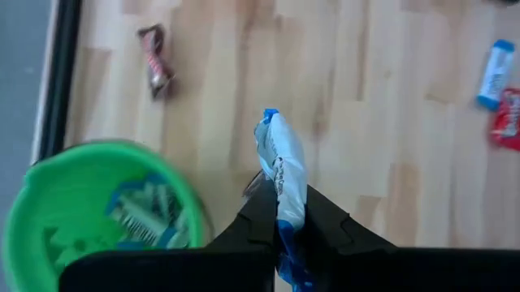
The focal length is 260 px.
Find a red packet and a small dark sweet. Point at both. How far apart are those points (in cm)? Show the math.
Red packet: at (506, 126), depth ≈ 34.7 cm
Small dark sweet: at (150, 35), depth ≈ 34.1 cm
Difference across the image ≈ 48.6 cm
Depth difference = 34.7 - 34.1 = 0.6 cm
Straight-line distance = √(difference across the image² + depth difference²) = √(48.6² + 0.6²) = 48.6 cm
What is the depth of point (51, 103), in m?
0.345
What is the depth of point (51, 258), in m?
0.249
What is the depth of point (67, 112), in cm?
35.6
